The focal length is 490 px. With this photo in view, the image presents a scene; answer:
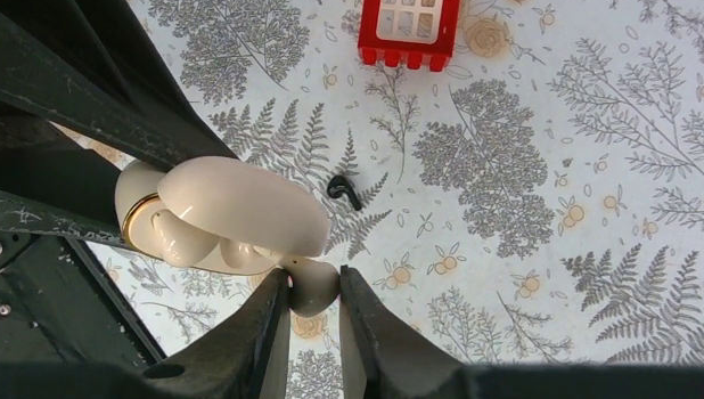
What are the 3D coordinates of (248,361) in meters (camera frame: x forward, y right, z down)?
(0.077, -0.017, 0.026)

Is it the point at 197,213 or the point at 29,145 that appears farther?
the point at 29,145

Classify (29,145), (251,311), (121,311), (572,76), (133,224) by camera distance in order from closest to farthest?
(251,311), (133,224), (29,145), (572,76), (121,311)

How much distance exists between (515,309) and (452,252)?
0.204 ft

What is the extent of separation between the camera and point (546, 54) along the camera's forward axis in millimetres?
363

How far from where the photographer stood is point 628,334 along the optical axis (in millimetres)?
366

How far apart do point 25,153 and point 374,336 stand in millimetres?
121

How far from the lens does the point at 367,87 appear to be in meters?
0.373

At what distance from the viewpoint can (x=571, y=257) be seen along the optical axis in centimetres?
36.7

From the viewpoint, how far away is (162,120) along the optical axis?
0.449 feet

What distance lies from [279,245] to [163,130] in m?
0.045

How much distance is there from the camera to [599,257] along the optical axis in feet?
1.200

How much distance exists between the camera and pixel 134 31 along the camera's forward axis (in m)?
0.154

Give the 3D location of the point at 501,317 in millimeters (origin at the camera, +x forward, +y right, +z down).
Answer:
(372, 111, 88)

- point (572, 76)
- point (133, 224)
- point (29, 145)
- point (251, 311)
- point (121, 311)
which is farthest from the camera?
point (121, 311)

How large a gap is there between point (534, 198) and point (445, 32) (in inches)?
5.31

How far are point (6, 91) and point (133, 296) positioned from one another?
31.9 cm

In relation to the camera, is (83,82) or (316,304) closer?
(83,82)

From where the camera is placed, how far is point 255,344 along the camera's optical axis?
0.085 metres

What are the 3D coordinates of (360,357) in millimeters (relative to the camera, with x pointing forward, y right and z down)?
(80, 1, 26)

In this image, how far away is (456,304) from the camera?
37.4 centimetres

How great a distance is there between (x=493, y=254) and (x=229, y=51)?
0.253 m
